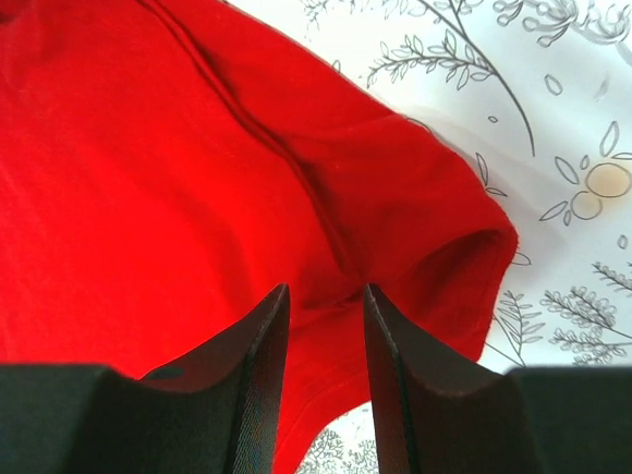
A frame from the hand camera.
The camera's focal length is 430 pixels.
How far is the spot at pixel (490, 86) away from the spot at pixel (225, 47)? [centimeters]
About 9.5 cm
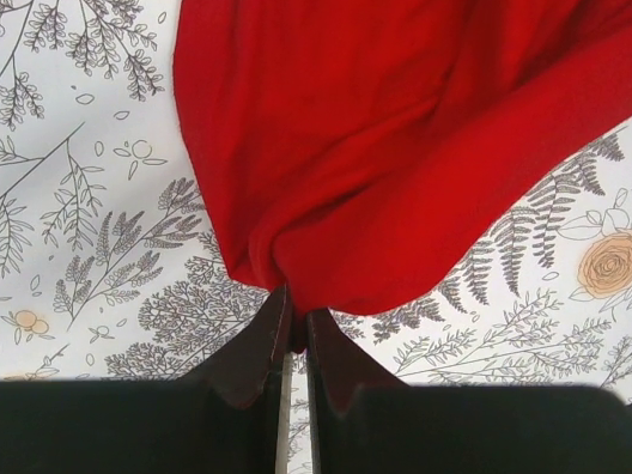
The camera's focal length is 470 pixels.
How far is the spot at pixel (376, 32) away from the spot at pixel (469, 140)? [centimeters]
About 5.9 cm
